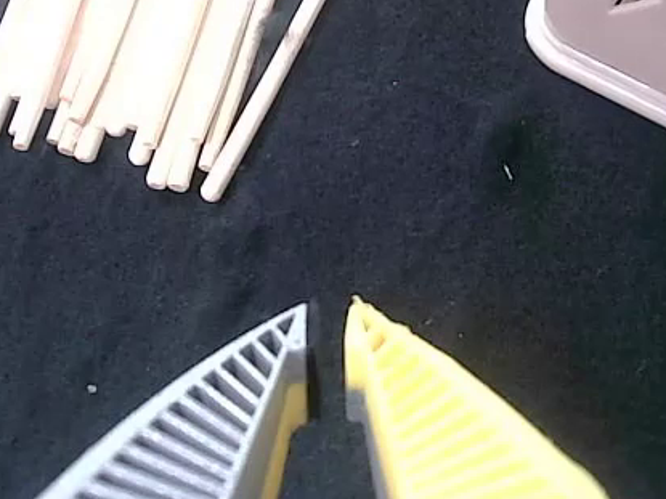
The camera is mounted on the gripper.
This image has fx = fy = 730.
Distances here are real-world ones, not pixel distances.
Input: What's the straight distance from the spot at pixel (63, 401) over to the spot at pixel (296, 361)? Roughly is fine.
Output: approx. 0.09 m
Input: checking depth order, the spot at pixel (143, 170) or the spot at pixel (329, 451) nearer the camera?
Output: the spot at pixel (329, 451)
Input: What depth would a depth sensor at the camera report for the spot at pixel (395, 387)? Roughly is fine.
Output: approx. 0.11 m
Input: how far is it the spot at pixel (329, 451) to the spot at pixel (143, 170)
Roughly is fine.
Output: approx. 0.09 m
Input: At what distance from the camera does the spot at pixel (203, 4) appear? Roughly is fine.
Output: approx. 0.21 m
Input: Out of the spot at pixel (296, 361) and the spot at pixel (63, 401), which is closer in?
Output: the spot at pixel (296, 361)
